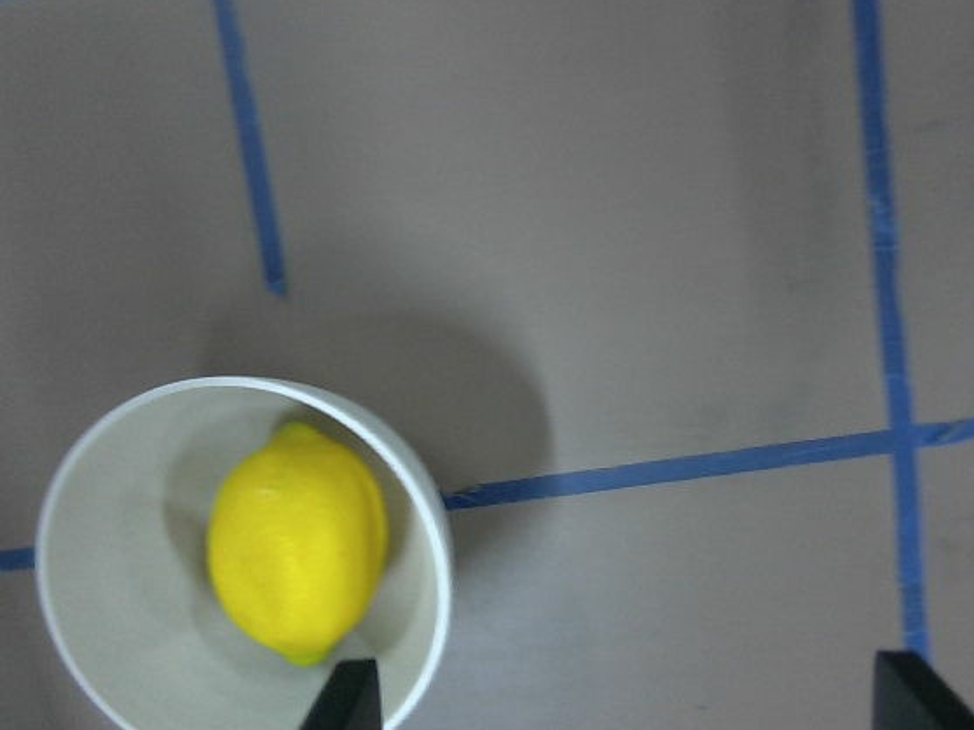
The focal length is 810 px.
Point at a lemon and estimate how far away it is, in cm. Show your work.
Location: (297, 547)
Edge pixels: (243, 630), (352, 453)
Size in pixels = sqrt((352 - 243)**2 + (630 - 453)**2) = 208 px
Actual size ~ 8.4 cm
Distance = focal length * actual size / size in pixels = 810 * 8.4 / 208 = 32.7 cm
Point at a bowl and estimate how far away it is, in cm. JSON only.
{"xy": [145, 638], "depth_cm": 34.2}
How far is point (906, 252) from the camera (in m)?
0.321
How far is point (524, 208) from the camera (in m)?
0.330
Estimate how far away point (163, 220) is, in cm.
34.4
